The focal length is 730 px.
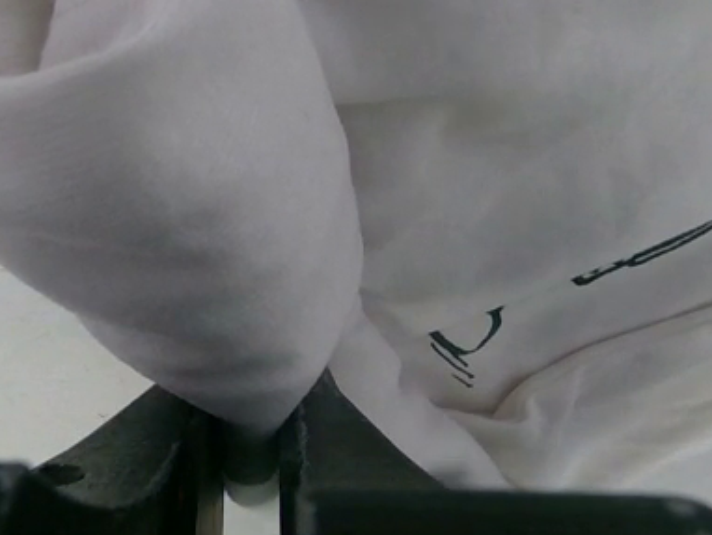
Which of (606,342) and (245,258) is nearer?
(245,258)

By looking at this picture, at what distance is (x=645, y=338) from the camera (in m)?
0.203

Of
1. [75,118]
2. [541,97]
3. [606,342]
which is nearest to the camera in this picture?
[75,118]

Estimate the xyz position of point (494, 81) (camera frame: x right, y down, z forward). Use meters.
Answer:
(0.024, -0.032, 0.129)

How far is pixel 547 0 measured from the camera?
12.0 cm

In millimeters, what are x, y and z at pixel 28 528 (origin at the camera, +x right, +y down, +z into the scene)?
(-15, 12, 32)

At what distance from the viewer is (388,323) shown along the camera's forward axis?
0.559ft

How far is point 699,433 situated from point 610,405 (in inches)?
1.26

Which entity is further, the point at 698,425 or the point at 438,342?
the point at 698,425

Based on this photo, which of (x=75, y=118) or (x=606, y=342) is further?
(x=606, y=342)

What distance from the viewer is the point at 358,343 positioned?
16.2 cm

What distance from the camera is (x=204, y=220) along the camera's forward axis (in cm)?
8.4

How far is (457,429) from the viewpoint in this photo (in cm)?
19.6

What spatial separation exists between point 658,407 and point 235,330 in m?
0.157

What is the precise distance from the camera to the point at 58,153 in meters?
0.074

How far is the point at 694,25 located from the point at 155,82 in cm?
10.3

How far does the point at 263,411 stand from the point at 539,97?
7.7 cm

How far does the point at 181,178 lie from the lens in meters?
0.079

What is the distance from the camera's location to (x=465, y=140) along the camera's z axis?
13.9 cm

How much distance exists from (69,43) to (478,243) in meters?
0.101

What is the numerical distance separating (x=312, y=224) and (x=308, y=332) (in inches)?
0.67

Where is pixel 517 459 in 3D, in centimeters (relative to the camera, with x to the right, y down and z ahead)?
(4.5, 5.5, 21.3)

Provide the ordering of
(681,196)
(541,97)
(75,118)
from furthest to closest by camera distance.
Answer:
(681,196), (541,97), (75,118)
